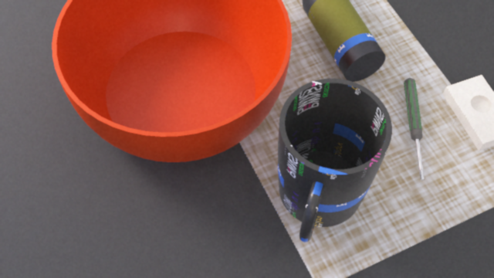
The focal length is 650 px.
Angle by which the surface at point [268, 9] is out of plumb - 5 deg
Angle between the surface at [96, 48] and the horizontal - 62 deg
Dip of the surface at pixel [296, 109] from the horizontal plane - 89 deg
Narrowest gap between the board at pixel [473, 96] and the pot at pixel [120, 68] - 17.2 centimetres
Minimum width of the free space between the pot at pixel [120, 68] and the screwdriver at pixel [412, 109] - 13.4 centimetres
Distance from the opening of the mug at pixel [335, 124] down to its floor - 11.0 centimetres
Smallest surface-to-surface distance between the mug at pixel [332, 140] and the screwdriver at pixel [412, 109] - 5.5 centimetres
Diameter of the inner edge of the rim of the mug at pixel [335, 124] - 8.2 centimetres
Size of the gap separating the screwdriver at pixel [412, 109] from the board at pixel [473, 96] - 2.8 centimetres
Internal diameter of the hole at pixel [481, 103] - 2.1 centimetres
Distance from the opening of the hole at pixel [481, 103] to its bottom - 0.6 centimetres
